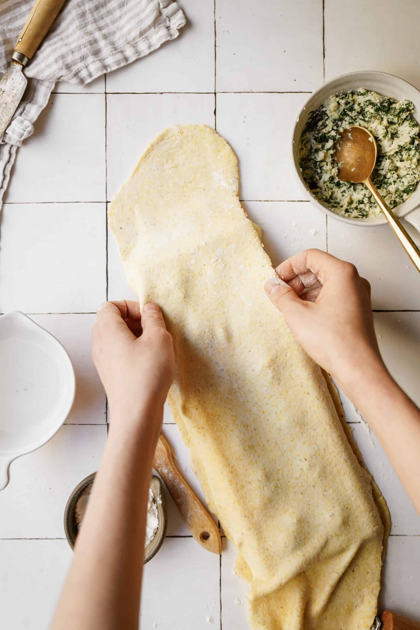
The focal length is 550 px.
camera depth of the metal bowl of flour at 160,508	51.0 cm
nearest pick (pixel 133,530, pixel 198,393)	pixel 133,530
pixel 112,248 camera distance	53.3 cm
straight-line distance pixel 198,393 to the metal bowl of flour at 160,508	11.3 cm
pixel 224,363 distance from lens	50.4 cm
